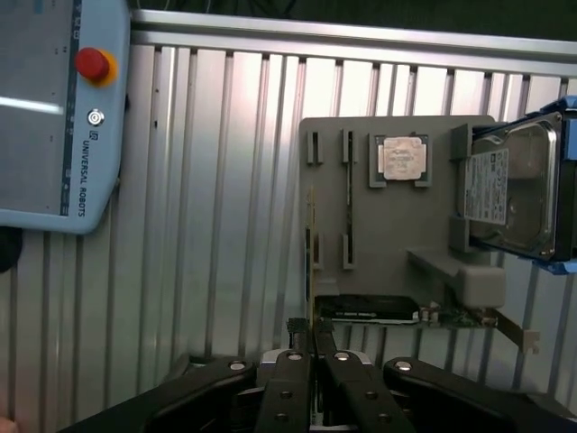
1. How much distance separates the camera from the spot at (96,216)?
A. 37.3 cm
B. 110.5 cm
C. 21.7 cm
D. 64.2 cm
A
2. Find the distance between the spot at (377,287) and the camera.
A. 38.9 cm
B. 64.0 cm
A
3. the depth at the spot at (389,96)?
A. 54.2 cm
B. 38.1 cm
B
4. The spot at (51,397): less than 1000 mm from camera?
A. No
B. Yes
B
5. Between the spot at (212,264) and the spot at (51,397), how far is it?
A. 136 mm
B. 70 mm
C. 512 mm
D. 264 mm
D
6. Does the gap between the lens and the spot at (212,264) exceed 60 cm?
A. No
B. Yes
A
